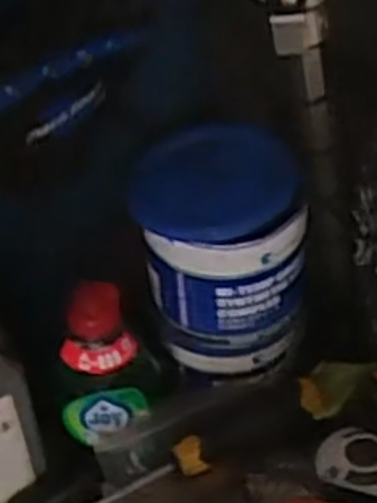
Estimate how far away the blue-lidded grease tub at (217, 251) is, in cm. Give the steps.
Opposite edges: (221, 124), (221, 378)
Physical size ≈ 16.1 cm
Size in pixels = 378 - 124 = 254 px
Focal length ≈ 980 px
Depth = focal length × physical size / size in pixels = 980 × 16.1 / 254 = 62.1 cm
